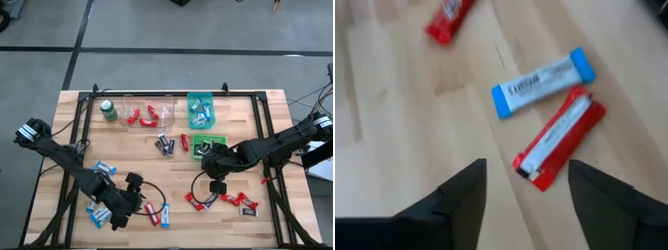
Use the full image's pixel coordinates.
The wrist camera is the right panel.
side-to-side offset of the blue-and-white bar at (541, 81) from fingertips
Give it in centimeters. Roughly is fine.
Probably 2cm to the right.
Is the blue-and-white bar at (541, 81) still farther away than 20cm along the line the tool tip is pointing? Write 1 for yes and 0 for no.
0
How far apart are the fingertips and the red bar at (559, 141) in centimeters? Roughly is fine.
Approximately 9cm.
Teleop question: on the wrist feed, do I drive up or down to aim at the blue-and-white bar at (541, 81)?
Should be up.
